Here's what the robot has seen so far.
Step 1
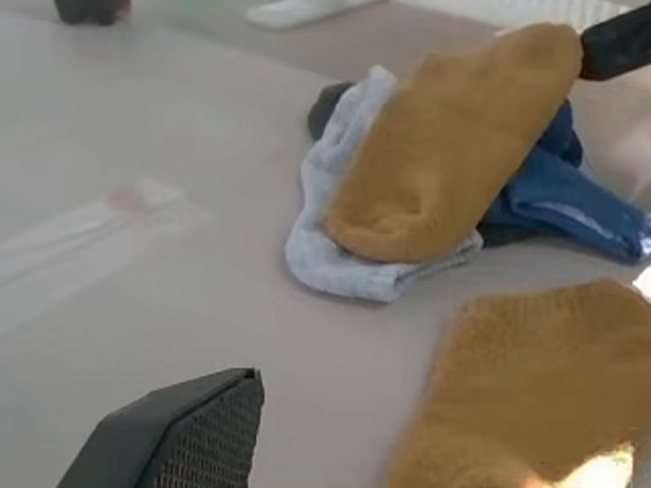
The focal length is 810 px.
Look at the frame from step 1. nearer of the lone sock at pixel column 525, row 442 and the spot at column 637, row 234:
the lone sock at pixel column 525, row 442
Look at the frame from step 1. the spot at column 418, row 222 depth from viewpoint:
14.8 inches
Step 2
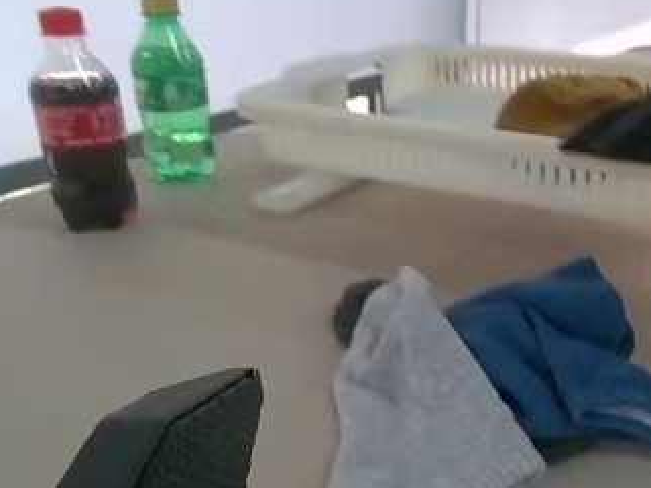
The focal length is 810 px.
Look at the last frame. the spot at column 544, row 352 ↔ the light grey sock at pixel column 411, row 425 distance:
2.8 inches
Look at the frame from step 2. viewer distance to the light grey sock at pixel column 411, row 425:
14.1 inches
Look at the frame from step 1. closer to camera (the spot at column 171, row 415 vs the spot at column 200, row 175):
the spot at column 171, row 415
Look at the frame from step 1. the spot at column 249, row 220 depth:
16.6 inches
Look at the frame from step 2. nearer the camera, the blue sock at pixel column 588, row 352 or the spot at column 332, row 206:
the blue sock at pixel column 588, row 352
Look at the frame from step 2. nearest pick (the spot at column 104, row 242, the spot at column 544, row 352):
the spot at column 544, row 352
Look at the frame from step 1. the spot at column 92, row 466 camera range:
2.9 inches
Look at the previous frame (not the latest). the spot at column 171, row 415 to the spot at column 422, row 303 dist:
11.3 inches
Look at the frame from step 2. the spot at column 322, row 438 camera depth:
14.9 inches
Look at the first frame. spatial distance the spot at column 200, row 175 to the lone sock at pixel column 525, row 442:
10.3 inches
